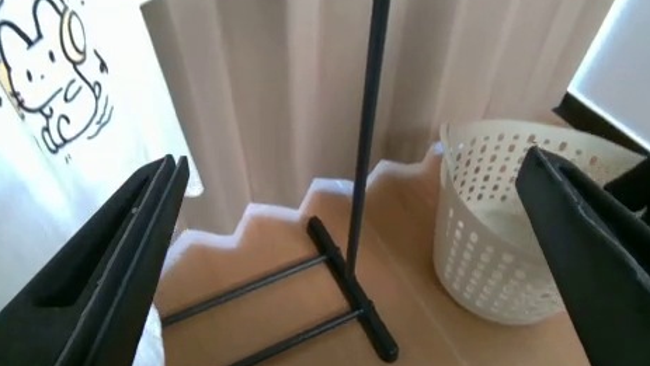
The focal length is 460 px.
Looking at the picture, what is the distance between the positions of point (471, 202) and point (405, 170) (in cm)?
25.7

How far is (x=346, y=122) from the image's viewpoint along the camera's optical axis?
45.66 inches

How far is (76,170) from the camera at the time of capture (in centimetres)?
52.0

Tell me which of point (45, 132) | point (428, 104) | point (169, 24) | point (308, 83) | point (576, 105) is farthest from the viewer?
point (576, 105)

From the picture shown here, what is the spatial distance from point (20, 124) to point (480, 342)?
0.978m

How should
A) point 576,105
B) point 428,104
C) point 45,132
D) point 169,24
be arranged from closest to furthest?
point 45,132 < point 169,24 < point 428,104 < point 576,105

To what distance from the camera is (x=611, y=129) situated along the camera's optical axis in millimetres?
1448

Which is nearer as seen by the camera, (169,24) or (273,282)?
(169,24)

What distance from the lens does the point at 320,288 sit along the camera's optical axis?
1119 millimetres

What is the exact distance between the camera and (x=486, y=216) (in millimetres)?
1235

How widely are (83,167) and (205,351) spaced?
606 millimetres

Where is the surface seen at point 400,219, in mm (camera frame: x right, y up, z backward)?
(211, -100, -1280)

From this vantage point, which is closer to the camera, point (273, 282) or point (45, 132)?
point (45, 132)

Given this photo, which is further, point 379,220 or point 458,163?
point 379,220

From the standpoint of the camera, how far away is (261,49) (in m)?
0.884

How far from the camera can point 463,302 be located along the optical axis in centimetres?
106.1

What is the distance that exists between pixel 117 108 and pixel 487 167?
86.9cm

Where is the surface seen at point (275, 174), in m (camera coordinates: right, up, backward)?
(-0.124, 0.022, -1.163)

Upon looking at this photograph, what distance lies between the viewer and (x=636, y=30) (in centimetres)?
129.1

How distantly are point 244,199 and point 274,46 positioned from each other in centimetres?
45.3

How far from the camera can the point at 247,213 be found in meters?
1.272

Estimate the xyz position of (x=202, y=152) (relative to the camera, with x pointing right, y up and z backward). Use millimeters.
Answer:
(-251, 64, -943)

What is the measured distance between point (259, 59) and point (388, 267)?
0.602m
